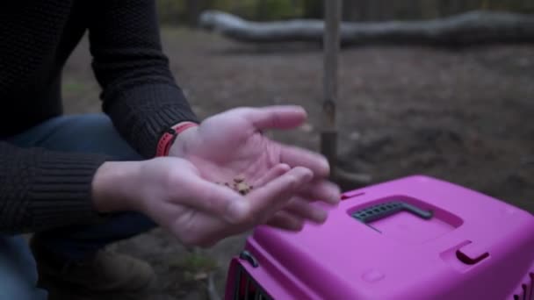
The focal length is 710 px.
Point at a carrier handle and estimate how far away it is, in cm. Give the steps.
Position in the image: (389, 211)
Opposite edges: (352, 213), (431, 210)
Apparent span = √((431 - 352)² + (213 - 210)²) = 79 px
Physical span ≈ 9.5 cm
Depth = focal length · physical span / apparent span = 710 · 9.5 / 79 = 85.4 cm
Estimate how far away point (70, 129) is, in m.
0.933
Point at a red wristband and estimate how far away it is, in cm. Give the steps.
Position in the image: (171, 138)
Opposite edges: (155, 153), (192, 122)
Apparent span = √((192 - 155)² + (153 - 122)²) = 48 px
Physical span ≈ 5.5 cm
Depth = focal length · physical span / apparent span = 710 · 5.5 / 48 = 81.4 cm
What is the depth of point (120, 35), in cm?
90.2
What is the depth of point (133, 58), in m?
0.904
